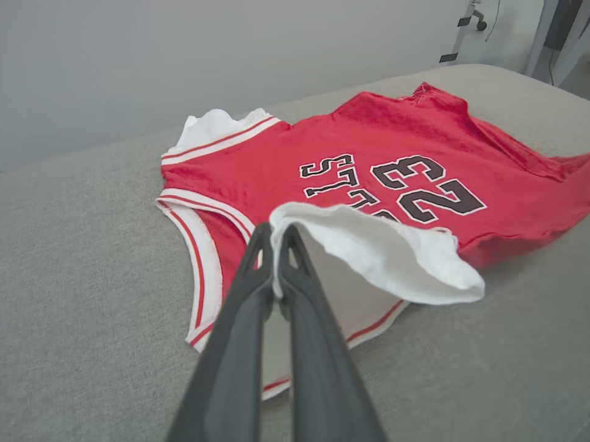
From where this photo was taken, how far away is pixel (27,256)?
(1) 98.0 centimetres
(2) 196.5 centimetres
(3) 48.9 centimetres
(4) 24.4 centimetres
4
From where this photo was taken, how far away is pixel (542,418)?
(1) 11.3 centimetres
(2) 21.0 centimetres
2
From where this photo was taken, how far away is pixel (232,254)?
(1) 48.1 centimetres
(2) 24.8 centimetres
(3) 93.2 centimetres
2
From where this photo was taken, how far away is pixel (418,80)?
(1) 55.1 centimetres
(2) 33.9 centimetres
1
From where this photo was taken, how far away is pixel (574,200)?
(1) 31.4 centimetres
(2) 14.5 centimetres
1
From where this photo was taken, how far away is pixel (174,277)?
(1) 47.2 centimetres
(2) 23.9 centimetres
2
